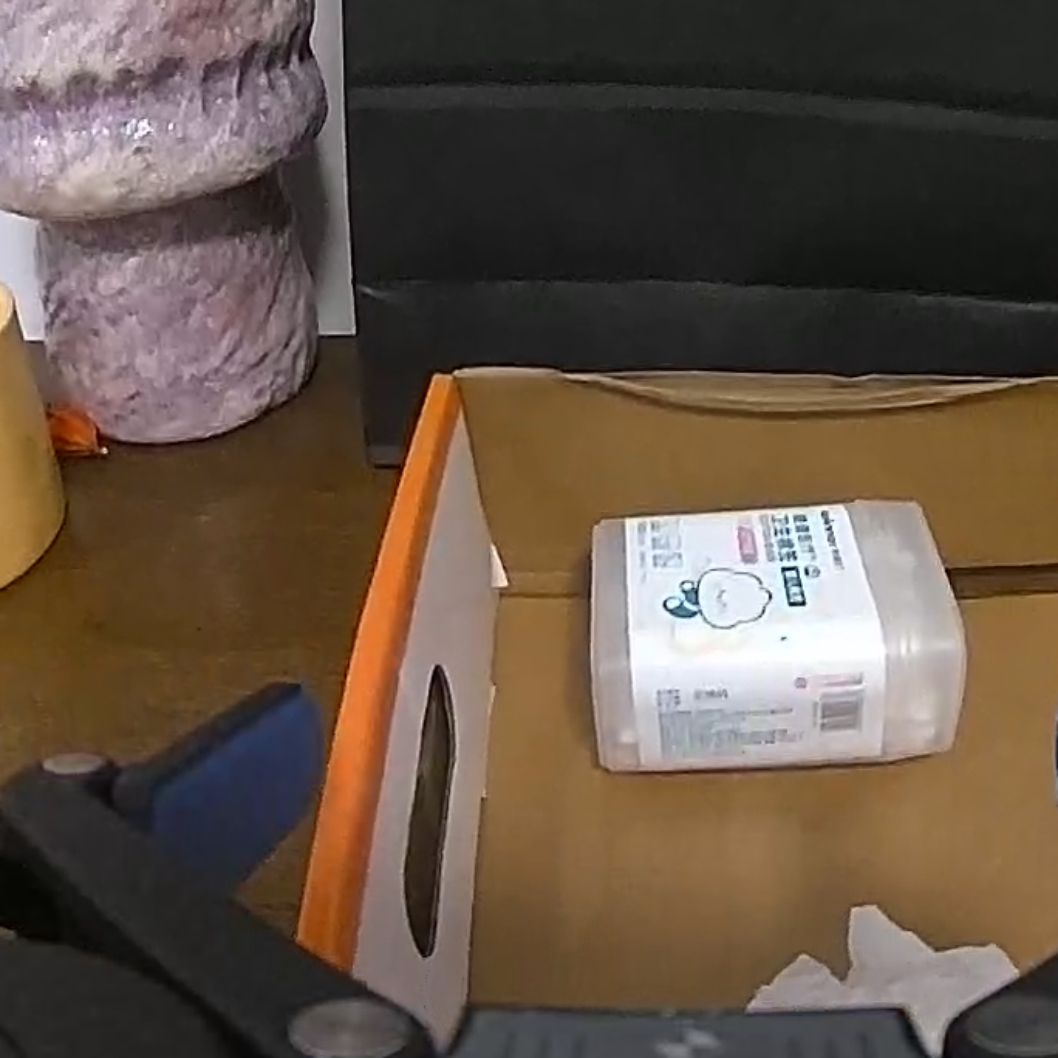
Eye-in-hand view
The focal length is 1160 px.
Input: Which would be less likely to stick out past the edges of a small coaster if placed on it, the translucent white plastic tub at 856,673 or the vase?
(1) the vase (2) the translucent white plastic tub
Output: (2) the translucent white plastic tub
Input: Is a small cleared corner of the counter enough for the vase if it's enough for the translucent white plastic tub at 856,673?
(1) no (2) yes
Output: (1) no
